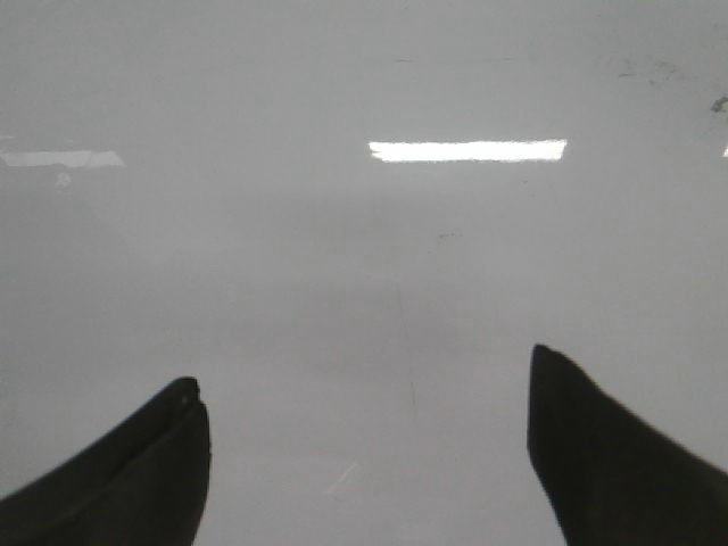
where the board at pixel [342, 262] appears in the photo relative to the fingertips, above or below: above
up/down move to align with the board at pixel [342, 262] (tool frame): 4.9 cm down
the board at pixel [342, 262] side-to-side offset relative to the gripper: 1.5 cm to the left
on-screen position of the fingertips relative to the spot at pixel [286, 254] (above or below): below
